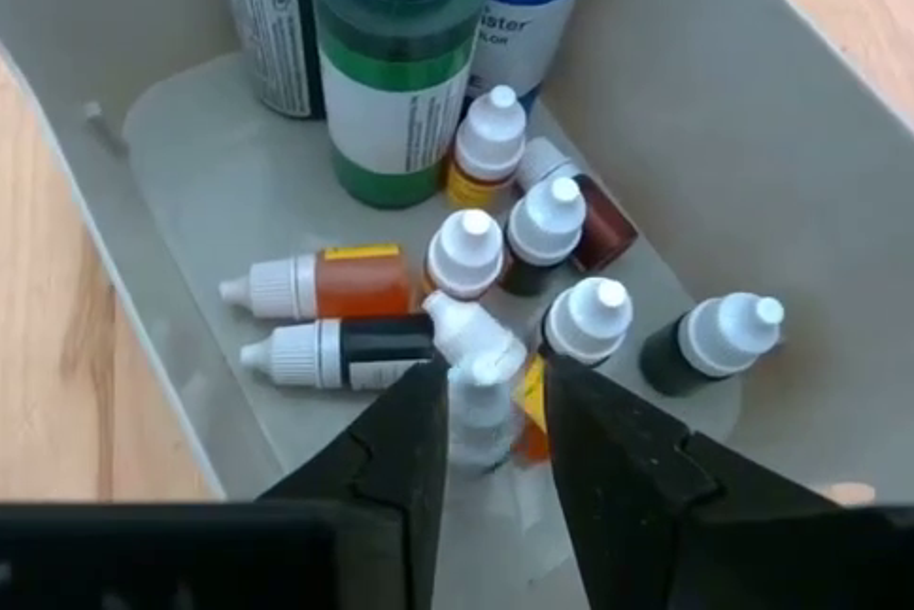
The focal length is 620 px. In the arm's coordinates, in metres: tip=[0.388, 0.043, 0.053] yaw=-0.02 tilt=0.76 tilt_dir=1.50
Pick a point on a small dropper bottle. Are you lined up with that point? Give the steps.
Small dropper bottle: at (482, 393)
Going straight down, the gripper lands at: (485, 395)
Offset right in the picture ≈ 0.000 m
Offset up in the picture ≈ 0.001 m
Picture right, in the arm's axes = (cos(yaw), sin(yaw)) = (cos(-0.02), sin(-0.02)) = (1.000, -0.020)
Picture up, in the arm's axes = (-sin(yaw), cos(yaw)) = (0.020, 1.000)
Move = offset right * picture right + offset up * picture up = 0.000 * (1.000, -0.020) + 0.001 * (0.020, 1.000) = (0.000, 0.001) m
Goal = tip + move = (0.388, 0.043) + (0.000, 0.001) = (0.388, 0.044) m
Length of the move = sqrt(0.000^2 + 0.001^2) = 0.001 m
Lined up (within 0.02 m)? 0.001 < 0.02, so yes
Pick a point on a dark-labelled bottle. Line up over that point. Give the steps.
Dark-labelled bottle: at (340, 354)
Going straight down, the gripper lands at: (485, 395)
Offset right in the picture ≈ -0.031 m
Offset up in the picture ≈ 0.013 m
Picture right, in the arm's axes = (cos(yaw), sin(yaw)) = (cos(-0.02), sin(-0.02)) = (1.000, -0.020)
Picture up, in the arm's axes = (-sin(yaw), cos(yaw)) = (0.020, 1.000)
Move = offset right * picture right + offset up * picture up = -0.031 * (1.000, -0.020) + 0.013 * (0.020, 1.000) = (-0.031, 0.014) m
Goal = tip + move = (0.388, 0.043) + (-0.031, 0.014) = (0.357, 0.057) m
Length of the move = sqrt((-0.031)^2 + 0.014^2) = 0.034 m
Lined up before the move (within 0.02 m)? 0.034 >= 0.02, so no
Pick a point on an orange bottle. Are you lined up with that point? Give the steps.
Orange bottle: at (325, 282)
Going straight down, the gripper lands at: (485, 395)
Offset right in the picture ≈ -0.037 m
Offset up in the picture ≈ 0.031 m
Picture right, in the arm's axes = (cos(yaw), sin(yaw)) = (cos(-0.02), sin(-0.02)) = (1.000, -0.020)
Picture up, in the arm's axes = (-sin(yaw), cos(yaw)) = (0.020, 1.000)
Move = offset right * picture right + offset up * picture up = -0.037 * (1.000, -0.020) + 0.031 * (0.020, 1.000) = (-0.036, 0.032) m
Goal = tip + move = (0.388, 0.043) + (-0.036, 0.032) = (0.352, 0.075) m
Length of the move = sqrt((-0.036)^2 + 0.032^2) = 0.048 m
Lined up (within 0.02 m)? 0.048 >= 0.02, so no
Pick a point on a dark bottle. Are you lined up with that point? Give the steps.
Dark bottle: at (703, 340)
Going straight down, the gripper lands at: (485, 395)
Offset right in the picture ≈ 0.050 m
Offset up in the picture ≈ 0.014 m
Picture right, in the arm's axes = (cos(yaw), sin(yaw)) = (cos(-0.02), sin(-0.02)) = (1.000, -0.020)
Picture up, in the arm's axes = (-sin(yaw), cos(yaw)) = (0.020, 1.000)
Move = offset right * picture right + offset up * picture up = 0.050 * (1.000, -0.020) + 0.014 * (0.020, 1.000) = (0.050, 0.013) m
Goal = tip + move = (0.388, 0.043) + (0.050, 0.013) = (0.438, 0.056) m
Length of the move = sqrt(0.050^2 + 0.013^2) = 0.052 m
Lined up (within 0.02 m)? 0.052 >= 0.02, so no
